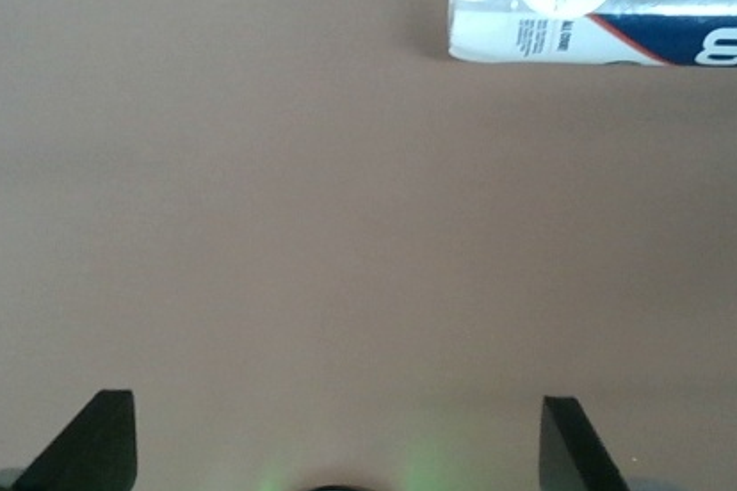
The arm brings its fingertips to the Wilson ball can by translating the gripper 15.9 cm to the right, 14.0 cm up and 28.5 cm forward.
